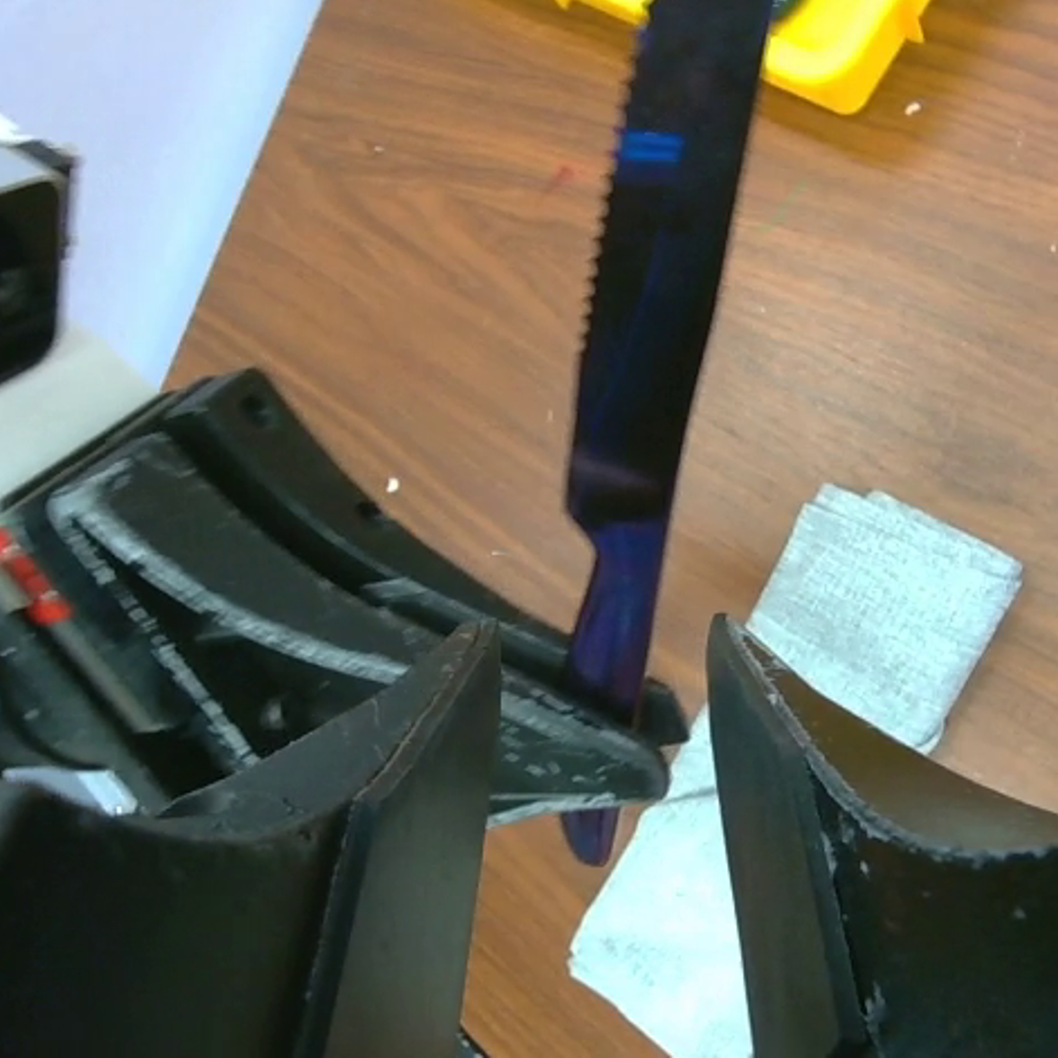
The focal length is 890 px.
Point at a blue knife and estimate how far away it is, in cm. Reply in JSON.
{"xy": [692, 90], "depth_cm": 11.1}
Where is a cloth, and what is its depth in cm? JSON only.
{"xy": [883, 603], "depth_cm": 34.2}
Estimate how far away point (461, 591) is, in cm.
18.6
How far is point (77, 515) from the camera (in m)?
0.15
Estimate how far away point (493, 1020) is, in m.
0.45
